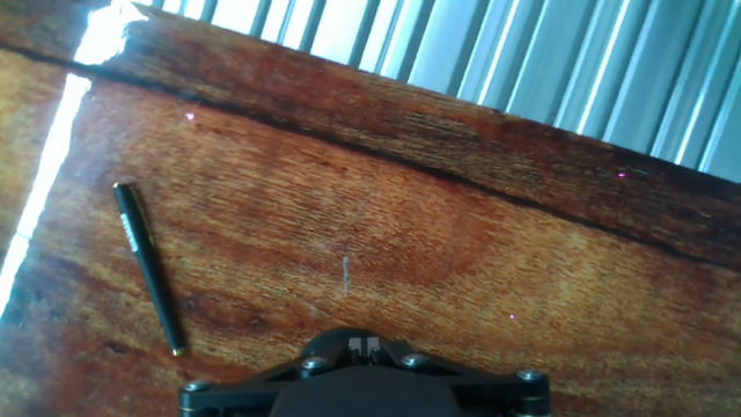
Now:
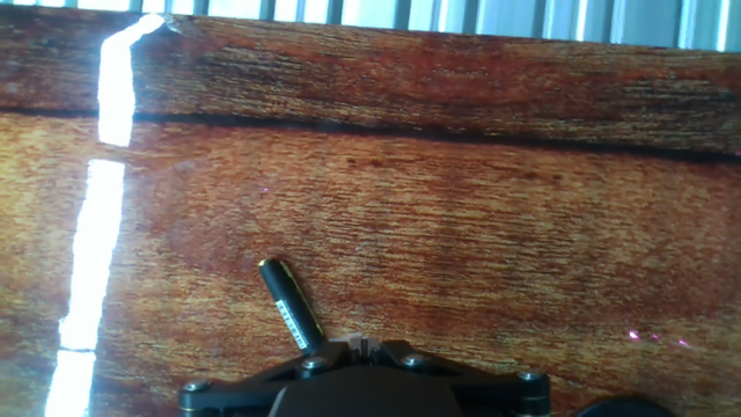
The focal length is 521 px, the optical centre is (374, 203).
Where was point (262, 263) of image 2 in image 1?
[115, 185]
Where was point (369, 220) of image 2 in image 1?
[204, 171]
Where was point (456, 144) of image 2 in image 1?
[278, 129]
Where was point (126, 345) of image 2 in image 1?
[10, 225]
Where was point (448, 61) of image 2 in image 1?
[284, 68]
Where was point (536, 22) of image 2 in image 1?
[353, 53]
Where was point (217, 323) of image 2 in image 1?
[78, 222]
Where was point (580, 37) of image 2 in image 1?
[382, 72]
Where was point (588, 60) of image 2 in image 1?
[384, 91]
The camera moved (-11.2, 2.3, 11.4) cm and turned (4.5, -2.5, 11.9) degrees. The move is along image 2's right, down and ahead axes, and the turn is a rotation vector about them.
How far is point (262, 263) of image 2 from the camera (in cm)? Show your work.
Match in image 1: (115, 185)
Lens distortion: small
Without the rotation = (115, 185) rotated by (-4.5, 2.5, -11.9) degrees = (148, 276)
Shift in x = 148 − 262 = -114 px
Pixels from centre = 148 − 374 = -226 px
Depth = (focal length × move right − pixels from centre × move ahead) / shift = (521 × (-11.2) − (-226) × 11.4) / (-114) = (-5835.2 − (-2576.4)) / (-114) = -3258.8 / (-114) = 28.6 cm
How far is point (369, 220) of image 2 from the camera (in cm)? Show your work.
Match in image 1: (204, 171)
Lens distortion: small
Without the rotation = (204, 171) rotated by (-4.5, 2.5, -11.9) degrees = (230, 245)
Shift in x = 230 − 369 = -139 px
Pixels from centre = 230 − 374 = -144 px
Depth = (focal length × move right − pixels from centre × move ahead) / shift = (521 × (-11.2) − (-144) × 11.4) / (-139) = (-5835.2 − (-1641.6)) / (-139) = -4193.6 / (-139) = 30.2 cm
